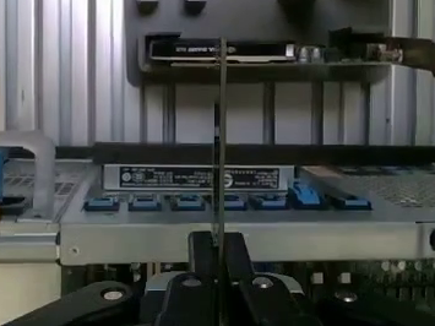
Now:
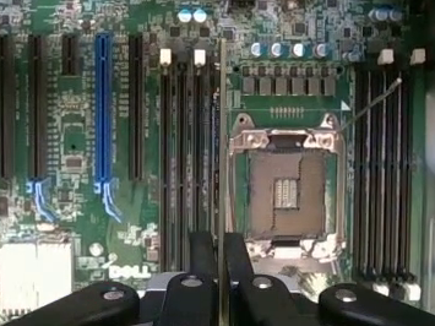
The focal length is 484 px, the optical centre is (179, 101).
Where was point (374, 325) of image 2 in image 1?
on the gripper
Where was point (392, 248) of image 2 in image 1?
out of view
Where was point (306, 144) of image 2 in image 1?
out of view
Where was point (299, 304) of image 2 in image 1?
on the gripper
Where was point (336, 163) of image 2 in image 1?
out of view
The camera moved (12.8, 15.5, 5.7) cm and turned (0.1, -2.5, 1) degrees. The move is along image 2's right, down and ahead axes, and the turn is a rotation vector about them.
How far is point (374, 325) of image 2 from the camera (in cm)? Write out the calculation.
In image 1: it moves with the camera, so can't triangulate
Depth by eye ≈ 9.2 cm
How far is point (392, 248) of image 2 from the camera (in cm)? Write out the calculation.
In image 1: out of view, so can't triangulate
Depth by eye ≈ 31.2 cm
